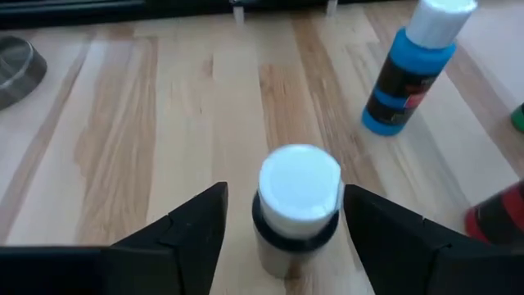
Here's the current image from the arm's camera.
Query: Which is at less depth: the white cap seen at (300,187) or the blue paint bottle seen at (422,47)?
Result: white cap
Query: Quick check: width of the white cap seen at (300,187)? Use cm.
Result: 2.6
